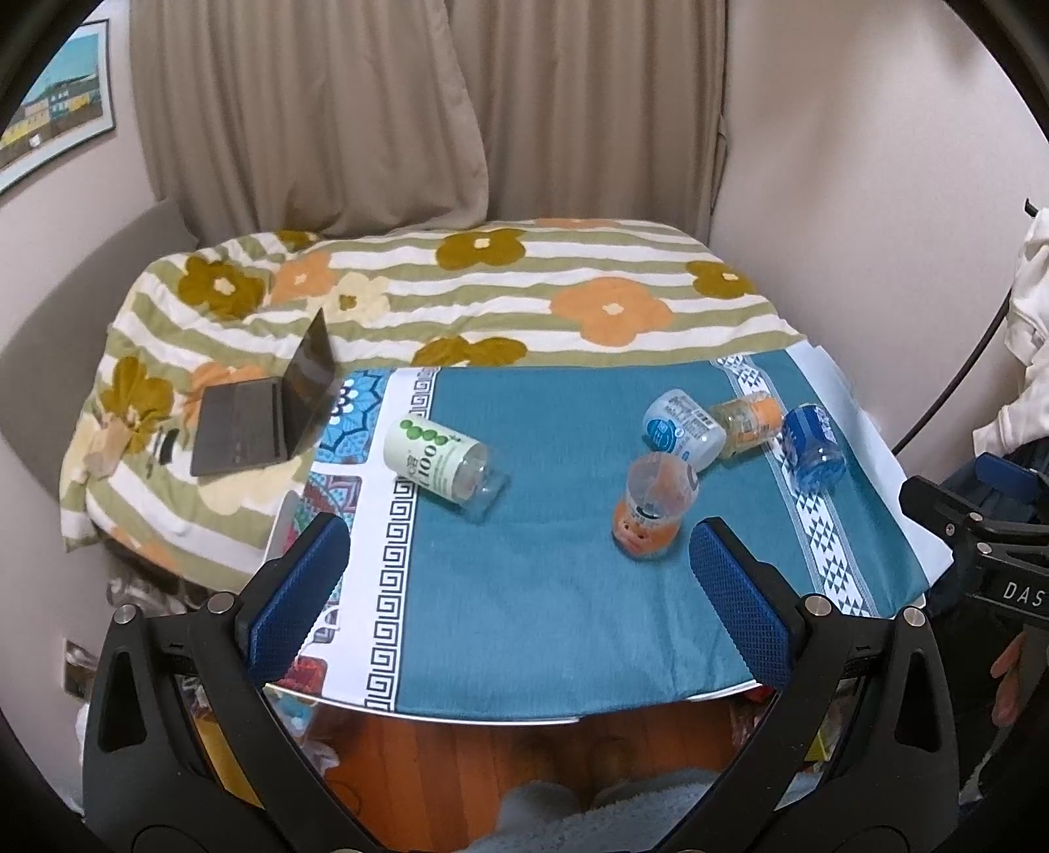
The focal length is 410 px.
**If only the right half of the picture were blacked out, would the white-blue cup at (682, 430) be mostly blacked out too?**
yes

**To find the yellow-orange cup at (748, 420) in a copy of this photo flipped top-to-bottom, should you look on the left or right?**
right

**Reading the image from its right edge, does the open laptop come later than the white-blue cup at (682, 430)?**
yes

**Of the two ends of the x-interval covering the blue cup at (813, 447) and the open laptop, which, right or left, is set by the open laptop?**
left

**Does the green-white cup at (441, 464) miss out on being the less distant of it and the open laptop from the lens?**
no

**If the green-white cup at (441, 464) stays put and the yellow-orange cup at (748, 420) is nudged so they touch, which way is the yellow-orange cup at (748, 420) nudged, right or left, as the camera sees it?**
left

